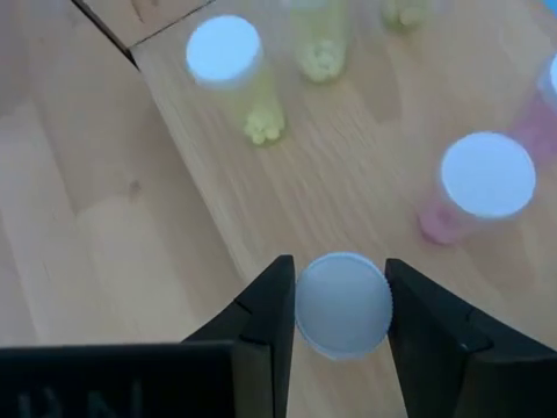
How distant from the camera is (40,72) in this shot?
29.6 centimetres

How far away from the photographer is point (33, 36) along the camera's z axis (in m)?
0.308

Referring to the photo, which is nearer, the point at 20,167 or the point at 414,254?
the point at 414,254

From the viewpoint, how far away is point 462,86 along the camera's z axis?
17.5 cm

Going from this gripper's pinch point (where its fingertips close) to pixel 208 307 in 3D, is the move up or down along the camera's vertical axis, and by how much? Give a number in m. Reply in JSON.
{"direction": "down", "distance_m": 0.037}

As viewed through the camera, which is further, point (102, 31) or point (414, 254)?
point (102, 31)

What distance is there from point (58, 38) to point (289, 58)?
8.17 inches

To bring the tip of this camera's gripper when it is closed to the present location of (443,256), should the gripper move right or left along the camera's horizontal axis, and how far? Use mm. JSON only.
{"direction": "right", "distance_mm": 52}

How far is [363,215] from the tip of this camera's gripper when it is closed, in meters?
0.067

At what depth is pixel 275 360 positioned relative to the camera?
2.82 inches

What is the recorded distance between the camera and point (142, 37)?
0.223 m

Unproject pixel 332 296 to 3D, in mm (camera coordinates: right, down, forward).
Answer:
(14, 23, 97)

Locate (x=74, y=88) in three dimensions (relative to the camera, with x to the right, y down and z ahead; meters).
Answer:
(-0.147, -0.087, 0.285)

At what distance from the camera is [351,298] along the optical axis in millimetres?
96

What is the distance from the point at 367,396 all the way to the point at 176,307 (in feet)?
0.404

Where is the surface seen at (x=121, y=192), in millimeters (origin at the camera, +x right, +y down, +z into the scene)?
(-102, -11, 254)

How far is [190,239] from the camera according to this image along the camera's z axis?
235mm

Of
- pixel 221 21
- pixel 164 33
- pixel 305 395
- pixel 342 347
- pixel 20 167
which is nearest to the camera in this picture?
pixel 342 347

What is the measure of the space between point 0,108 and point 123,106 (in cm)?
10.0

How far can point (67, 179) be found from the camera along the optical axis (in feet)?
0.872

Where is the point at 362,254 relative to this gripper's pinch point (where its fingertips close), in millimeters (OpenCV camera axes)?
(18, 0, 58)

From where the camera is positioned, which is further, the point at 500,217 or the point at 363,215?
the point at 363,215

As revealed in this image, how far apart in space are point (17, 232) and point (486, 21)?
1.015 feet

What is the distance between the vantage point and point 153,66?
216mm

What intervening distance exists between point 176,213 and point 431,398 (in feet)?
0.643

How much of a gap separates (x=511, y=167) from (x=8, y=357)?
0.379 feet

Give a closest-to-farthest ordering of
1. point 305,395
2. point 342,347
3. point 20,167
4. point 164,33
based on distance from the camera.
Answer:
point 342,347
point 305,395
point 164,33
point 20,167
